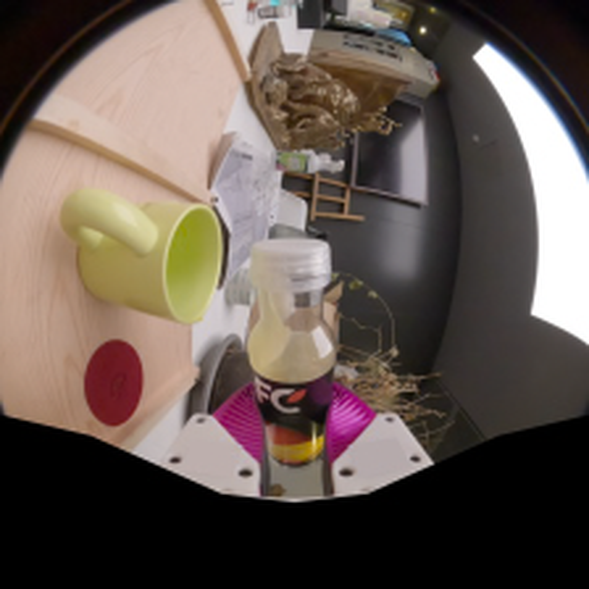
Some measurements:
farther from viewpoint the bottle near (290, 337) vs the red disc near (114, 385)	the red disc
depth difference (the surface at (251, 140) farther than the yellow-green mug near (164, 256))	0.34 m
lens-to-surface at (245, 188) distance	0.45 m
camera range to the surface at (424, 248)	2.27 m
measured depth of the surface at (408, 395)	2.47 m
